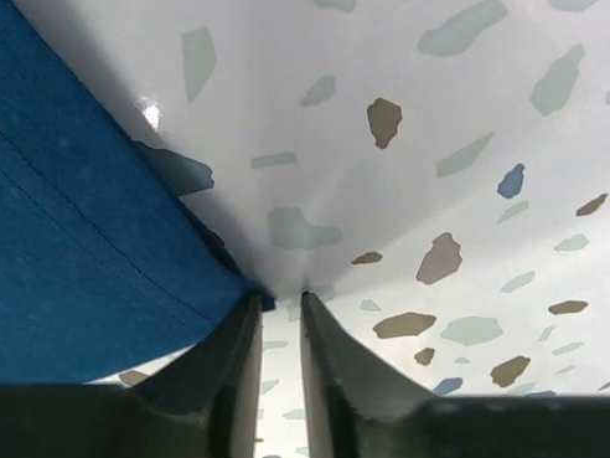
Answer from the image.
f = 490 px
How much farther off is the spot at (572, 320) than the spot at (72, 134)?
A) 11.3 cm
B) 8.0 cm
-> B)
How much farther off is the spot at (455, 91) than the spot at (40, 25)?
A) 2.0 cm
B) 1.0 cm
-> A)
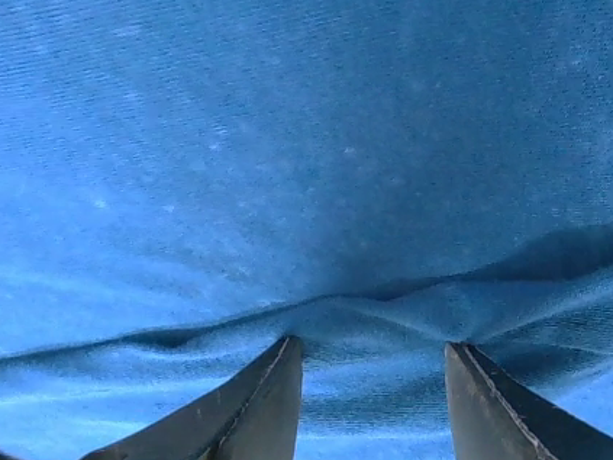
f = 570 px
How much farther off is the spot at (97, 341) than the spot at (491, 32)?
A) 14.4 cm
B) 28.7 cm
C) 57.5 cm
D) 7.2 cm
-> D)
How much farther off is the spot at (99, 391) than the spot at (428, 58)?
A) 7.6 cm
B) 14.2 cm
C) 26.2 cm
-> A)
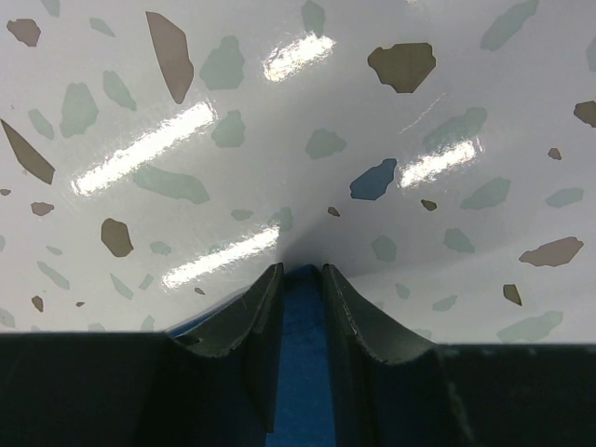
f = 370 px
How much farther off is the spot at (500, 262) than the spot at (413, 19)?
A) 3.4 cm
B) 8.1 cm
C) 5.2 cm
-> A)
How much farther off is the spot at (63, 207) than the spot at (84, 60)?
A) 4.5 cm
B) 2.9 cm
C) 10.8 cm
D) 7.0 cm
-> B)
